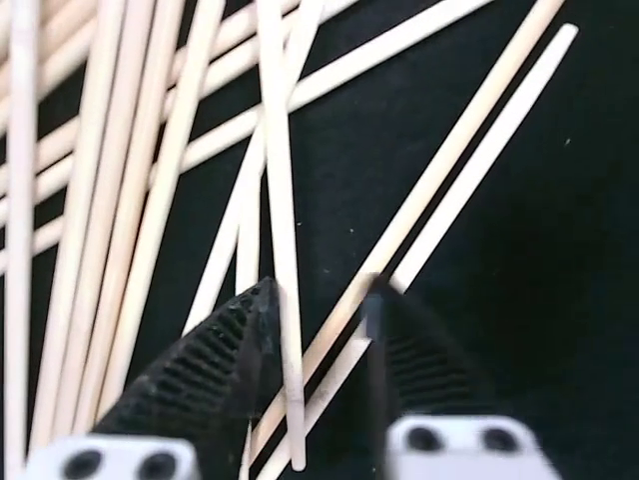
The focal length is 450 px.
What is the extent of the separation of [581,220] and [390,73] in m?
0.070

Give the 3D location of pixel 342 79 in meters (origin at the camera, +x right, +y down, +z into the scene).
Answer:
(0.003, -0.041, 0.115)

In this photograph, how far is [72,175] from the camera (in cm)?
11.6

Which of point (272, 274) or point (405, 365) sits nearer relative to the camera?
point (405, 365)

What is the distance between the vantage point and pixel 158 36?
10.7cm

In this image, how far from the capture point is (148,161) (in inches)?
4.61

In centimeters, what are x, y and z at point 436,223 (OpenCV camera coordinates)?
(3.0, -0.5, 12.8)

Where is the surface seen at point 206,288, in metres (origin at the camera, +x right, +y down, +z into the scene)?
(-0.036, 0.014, 0.129)

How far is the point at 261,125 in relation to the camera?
0.117m

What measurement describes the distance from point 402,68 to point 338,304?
0.068 m

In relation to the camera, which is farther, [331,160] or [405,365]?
[331,160]

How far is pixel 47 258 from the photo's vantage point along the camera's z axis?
4.92 inches

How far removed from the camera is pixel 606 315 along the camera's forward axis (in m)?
0.140

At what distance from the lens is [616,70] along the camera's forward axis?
119 millimetres

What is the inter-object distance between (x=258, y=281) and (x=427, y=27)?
8.2 centimetres

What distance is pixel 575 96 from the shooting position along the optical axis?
121mm

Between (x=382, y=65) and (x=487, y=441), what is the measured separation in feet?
0.292

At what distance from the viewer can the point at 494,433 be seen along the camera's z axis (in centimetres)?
7.8

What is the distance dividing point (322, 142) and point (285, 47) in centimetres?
2.5

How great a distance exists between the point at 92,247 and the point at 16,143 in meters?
0.031
